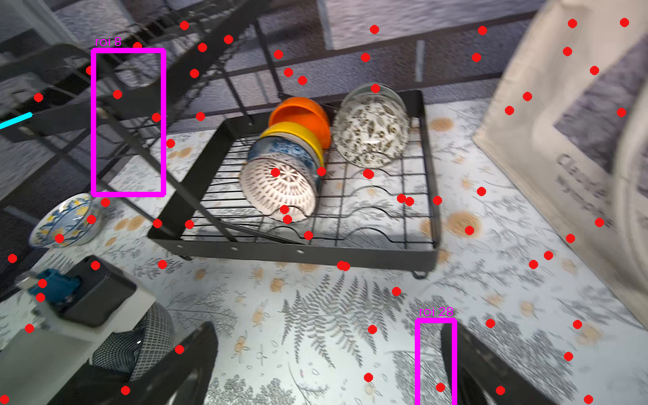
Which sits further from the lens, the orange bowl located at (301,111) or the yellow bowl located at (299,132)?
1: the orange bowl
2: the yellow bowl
1
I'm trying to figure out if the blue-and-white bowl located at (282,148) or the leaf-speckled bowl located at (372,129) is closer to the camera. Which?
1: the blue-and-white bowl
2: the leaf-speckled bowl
1
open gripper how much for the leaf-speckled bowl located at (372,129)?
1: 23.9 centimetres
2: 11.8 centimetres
2
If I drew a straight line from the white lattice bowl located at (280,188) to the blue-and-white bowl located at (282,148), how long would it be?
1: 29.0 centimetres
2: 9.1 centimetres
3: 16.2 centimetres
2
